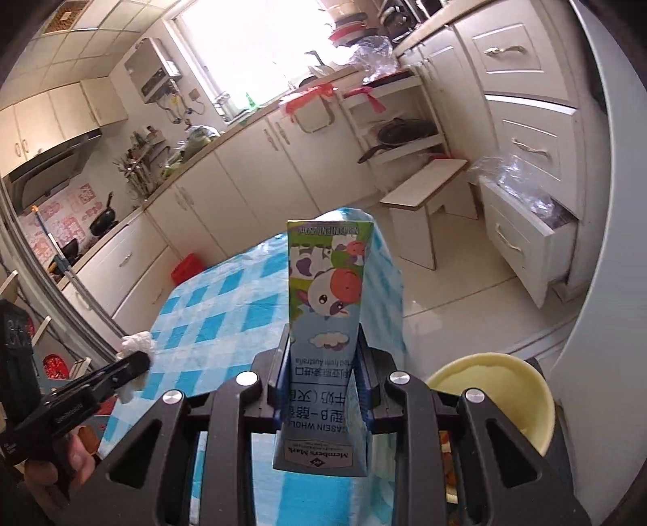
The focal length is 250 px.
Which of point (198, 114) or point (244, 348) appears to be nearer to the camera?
point (244, 348)

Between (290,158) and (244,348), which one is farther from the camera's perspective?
(290,158)

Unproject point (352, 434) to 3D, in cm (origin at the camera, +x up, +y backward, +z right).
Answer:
(-6.8, -8.8, 1.2)

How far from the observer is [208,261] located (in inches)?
66.44

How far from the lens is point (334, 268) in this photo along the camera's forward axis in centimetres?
9.9

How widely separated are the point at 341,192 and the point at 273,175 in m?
0.40

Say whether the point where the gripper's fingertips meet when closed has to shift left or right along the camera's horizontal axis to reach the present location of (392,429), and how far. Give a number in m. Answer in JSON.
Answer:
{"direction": "right", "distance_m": 0.021}

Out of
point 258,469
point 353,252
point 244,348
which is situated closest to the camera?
point 353,252

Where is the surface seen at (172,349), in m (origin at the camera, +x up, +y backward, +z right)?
(-0.142, -0.379, -0.275)

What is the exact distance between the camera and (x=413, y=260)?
2.927 feet

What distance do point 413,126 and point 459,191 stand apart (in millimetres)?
369

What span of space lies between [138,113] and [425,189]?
233.7cm

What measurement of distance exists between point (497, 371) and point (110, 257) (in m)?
1.77

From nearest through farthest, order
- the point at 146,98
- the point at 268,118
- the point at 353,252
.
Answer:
the point at 353,252 → the point at 268,118 → the point at 146,98

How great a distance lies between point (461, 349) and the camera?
0.56m

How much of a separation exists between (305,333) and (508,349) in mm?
635

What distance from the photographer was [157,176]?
1637mm

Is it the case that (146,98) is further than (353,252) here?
Yes

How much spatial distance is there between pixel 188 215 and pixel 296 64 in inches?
50.70

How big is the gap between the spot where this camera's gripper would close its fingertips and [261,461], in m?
0.14

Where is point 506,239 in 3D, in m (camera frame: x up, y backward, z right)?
(0.086, -0.525, 0.484)

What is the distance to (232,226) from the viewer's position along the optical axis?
4.959 feet

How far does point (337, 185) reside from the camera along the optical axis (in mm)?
1306

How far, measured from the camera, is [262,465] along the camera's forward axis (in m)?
0.15

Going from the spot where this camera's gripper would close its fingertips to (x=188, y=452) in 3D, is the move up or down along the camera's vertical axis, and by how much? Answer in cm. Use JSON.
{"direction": "down", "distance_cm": 2.0}

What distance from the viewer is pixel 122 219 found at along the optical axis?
1.66 meters

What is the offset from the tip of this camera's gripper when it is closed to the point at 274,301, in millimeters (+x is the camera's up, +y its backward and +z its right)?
(-5, -209, -69)
